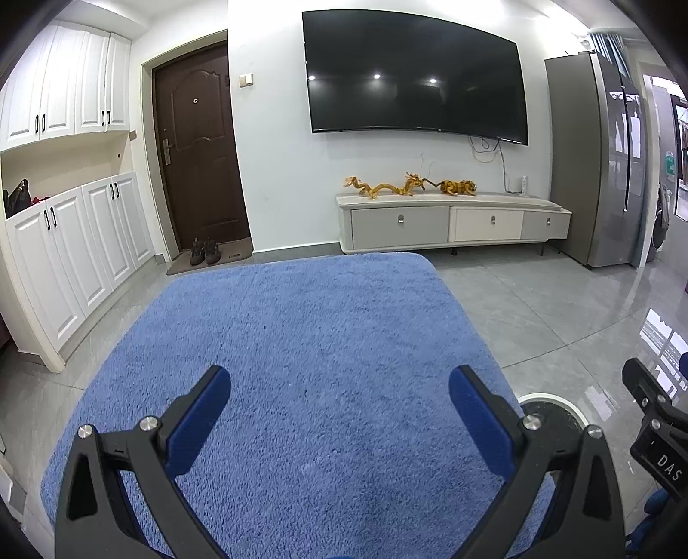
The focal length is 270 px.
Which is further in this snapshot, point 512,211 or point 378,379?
point 512,211

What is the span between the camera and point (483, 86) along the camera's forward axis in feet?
3.864

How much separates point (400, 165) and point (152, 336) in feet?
5.312

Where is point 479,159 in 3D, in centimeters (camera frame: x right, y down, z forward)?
(98.4, -92.2, 151.3)

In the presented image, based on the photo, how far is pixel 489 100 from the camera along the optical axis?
4.038 feet

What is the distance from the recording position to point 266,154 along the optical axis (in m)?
1.438

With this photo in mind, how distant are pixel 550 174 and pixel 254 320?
2.478 meters

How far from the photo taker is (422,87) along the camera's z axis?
1.208 metres

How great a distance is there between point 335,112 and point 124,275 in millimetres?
1959

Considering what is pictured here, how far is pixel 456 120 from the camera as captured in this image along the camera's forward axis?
1323mm

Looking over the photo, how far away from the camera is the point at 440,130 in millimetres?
1361

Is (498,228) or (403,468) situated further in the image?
(498,228)

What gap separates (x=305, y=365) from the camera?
0.991ft

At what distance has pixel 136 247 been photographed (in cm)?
176.3

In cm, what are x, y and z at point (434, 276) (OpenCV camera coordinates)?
(16.9, -2.3, 45.5)

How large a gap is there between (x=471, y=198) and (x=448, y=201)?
0.698 ft

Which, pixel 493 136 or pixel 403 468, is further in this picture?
pixel 493 136

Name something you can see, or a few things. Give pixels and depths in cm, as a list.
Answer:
- brown door [197,150]: 186.8 cm
- blue cloth [309,344]: 33.4 cm
